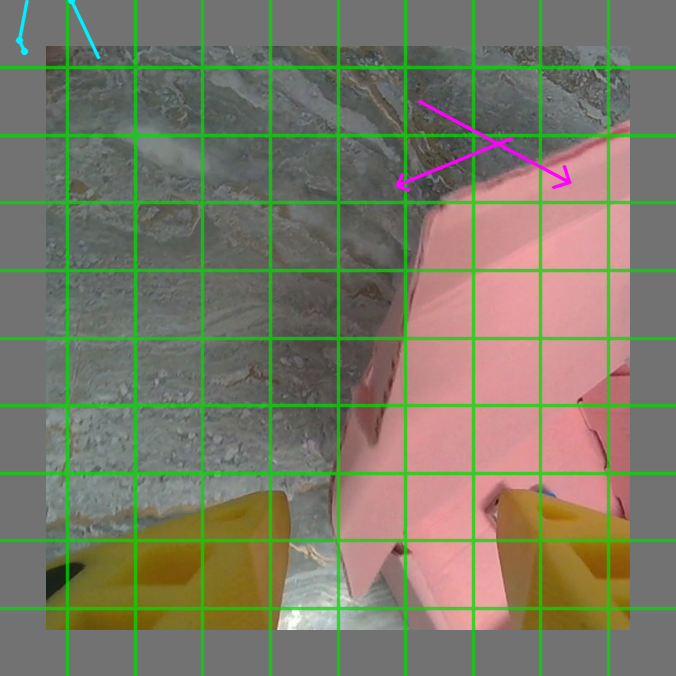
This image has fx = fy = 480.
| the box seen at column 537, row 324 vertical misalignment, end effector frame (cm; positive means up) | 0.9 |
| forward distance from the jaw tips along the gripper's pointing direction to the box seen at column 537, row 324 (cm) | 7.3 |
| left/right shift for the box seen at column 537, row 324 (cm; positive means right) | 4.7 |
